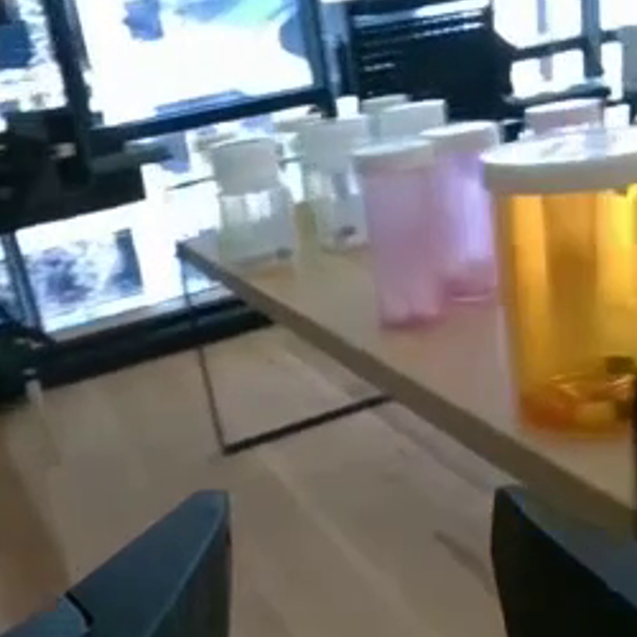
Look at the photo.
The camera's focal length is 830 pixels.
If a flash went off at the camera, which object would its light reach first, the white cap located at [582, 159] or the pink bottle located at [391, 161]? The white cap
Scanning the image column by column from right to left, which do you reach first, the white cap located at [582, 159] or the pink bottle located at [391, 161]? The white cap
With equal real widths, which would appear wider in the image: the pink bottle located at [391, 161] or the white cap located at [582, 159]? The white cap
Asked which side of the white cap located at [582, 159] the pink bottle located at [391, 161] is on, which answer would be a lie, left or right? Right
